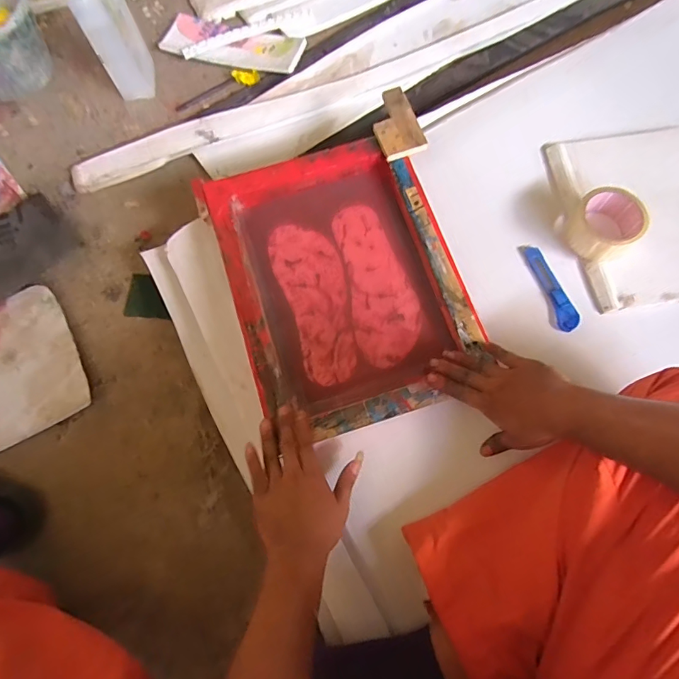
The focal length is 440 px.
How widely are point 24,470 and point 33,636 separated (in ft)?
0.807

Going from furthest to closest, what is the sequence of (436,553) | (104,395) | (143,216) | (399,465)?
1. (143,216)
2. (104,395)
3. (399,465)
4. (436,553)

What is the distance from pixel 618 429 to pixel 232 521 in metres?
0.494

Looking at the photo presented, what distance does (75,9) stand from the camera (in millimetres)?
669

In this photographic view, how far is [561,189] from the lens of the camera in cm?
67.8

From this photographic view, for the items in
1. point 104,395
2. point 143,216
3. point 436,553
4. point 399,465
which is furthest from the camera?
point 143,216

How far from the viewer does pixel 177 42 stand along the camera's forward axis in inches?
32.87

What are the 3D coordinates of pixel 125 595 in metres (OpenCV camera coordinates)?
(-0.280, 0.335, 0.580)

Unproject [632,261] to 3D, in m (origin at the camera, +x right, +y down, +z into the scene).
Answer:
(0.415, -0.111, 0.627)

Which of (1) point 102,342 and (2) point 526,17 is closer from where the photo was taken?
(1) point 102,342

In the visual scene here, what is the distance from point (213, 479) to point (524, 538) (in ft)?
1.363

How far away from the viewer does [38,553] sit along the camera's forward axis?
587 mm

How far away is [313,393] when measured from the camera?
0.609 m

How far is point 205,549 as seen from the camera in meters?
0.610

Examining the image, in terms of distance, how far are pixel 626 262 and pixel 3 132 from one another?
1064 mm

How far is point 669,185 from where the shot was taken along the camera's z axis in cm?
65.9

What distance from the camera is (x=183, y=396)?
0.676 meters

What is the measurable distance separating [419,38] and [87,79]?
633 mm

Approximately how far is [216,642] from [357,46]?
101.9cm

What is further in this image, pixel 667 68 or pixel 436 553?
pixel 667 68

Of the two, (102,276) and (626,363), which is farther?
(102,276)

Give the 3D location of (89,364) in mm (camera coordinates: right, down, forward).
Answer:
(-387, 38, 685)

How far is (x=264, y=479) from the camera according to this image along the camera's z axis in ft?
1.709
